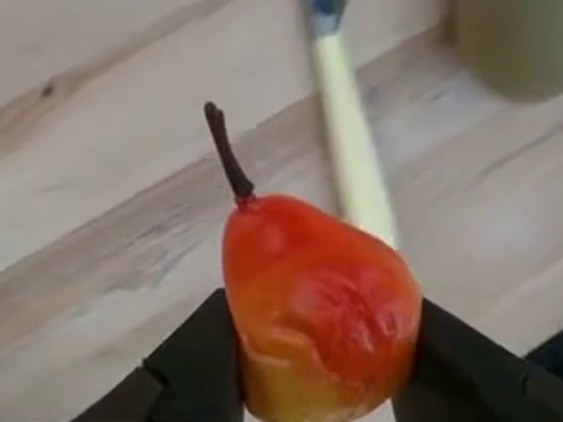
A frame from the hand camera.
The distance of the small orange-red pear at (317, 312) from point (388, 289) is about 1 centimetre.
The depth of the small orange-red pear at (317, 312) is 8 centimetres.
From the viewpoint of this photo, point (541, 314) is 32 centimetres away.
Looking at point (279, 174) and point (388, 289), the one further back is point (279, 174).
